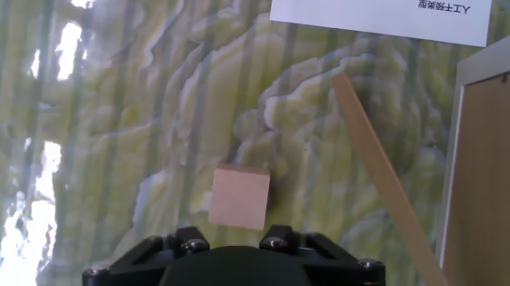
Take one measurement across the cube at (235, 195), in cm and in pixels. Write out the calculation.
Physical size ≈ 5.0 cm
Edge pixels: (211, 192), (267, 200)
Size in pixels = √((267 - 211)² + (200 - 192)²) = 57 px
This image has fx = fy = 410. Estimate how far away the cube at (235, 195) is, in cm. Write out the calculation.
Distance from the camera = focal length × physical size / size in pixels = 410 × 5.0 / 57 = 36.0 cm
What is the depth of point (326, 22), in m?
0.40
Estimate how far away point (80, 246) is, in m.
0.40
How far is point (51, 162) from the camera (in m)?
0.40
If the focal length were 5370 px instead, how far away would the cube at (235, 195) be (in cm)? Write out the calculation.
Distance from the camera = focal length × physical size / size in pixels = 5370 × 5.0 / 57 = 471.1 cm
